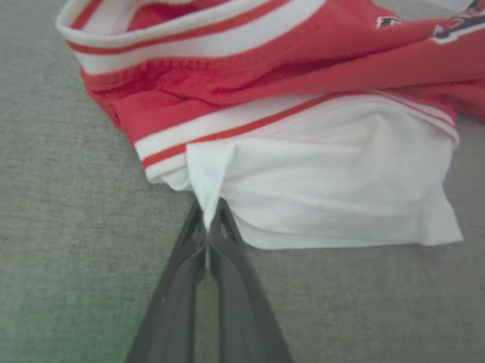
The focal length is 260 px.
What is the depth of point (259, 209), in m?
0.105
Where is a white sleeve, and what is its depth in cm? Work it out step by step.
Location: (331, 192)
Edges: (322, 108), (325, 247)
Size in the image = sqrt((325 - 322)^2 + (247 - 108)^2) = 139 px
Physical size: about 6.1 cm
Distance from the camera = focal length * physical size / size in the image = 260 * 6.1 / 139 = 11.4 cm
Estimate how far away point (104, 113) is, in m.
0.116
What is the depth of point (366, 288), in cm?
10.5
